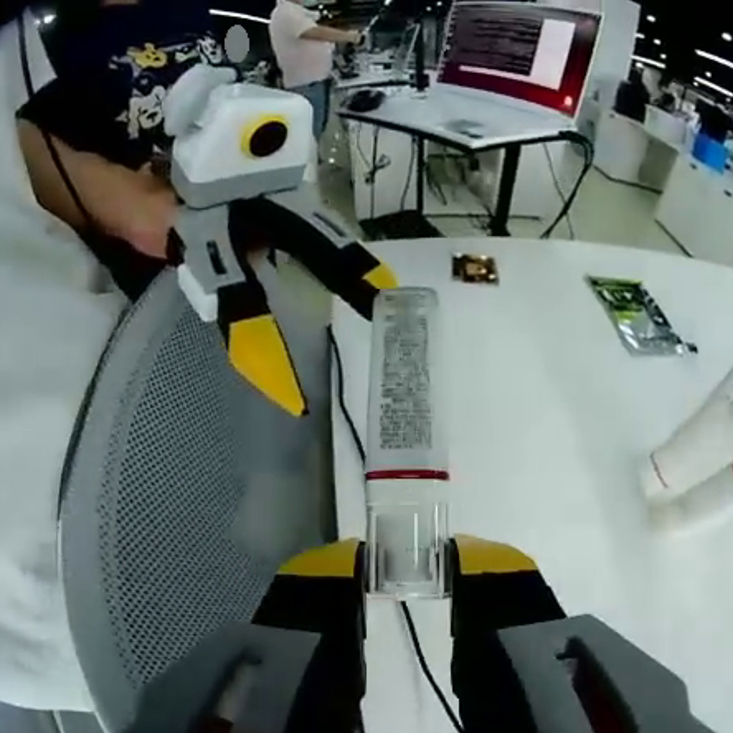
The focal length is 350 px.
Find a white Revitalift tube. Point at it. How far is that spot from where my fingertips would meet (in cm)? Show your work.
Where the fingertips would meet: at (437, 530), depth ≈ 12.8 cm
White Revitalift tube: at (408, 476), depth ≈ 11.1 cm
Ahead = object depth − fingertip depth = 11.1 − 12.8 = -1.7 cm
Right of the fingertips ≈ -1.1 cm
Down from the fingertips ≈ -2.7 cm
Distance = √(ahead² + right² + down²) = √((-1.7)² + (-1.1)² + (-2.7)²) = 3.4 cm
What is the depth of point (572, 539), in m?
0.26
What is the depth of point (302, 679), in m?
0.04
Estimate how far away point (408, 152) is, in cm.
148.2
